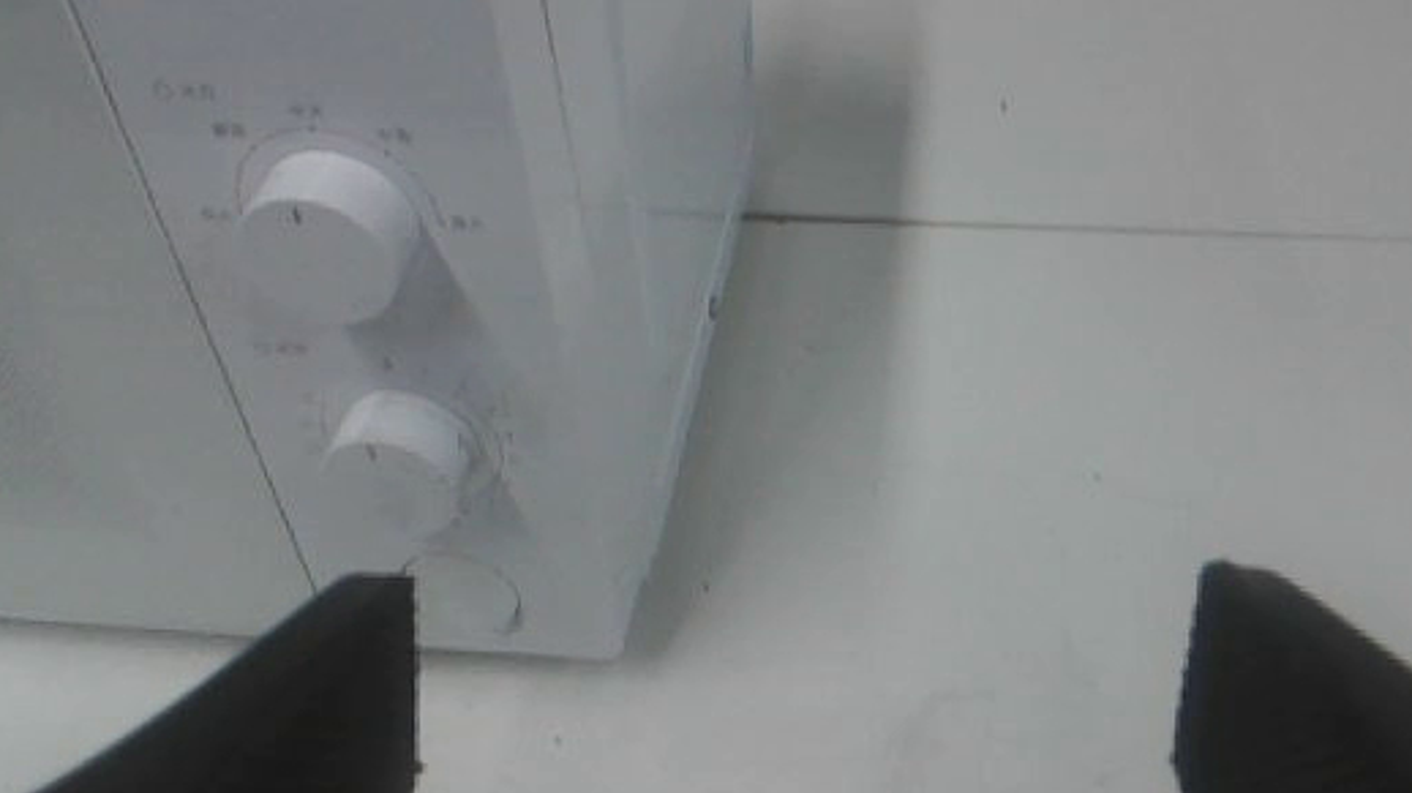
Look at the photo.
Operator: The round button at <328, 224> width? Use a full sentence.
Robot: The width of the round button at <328, 224> is 36 mm.
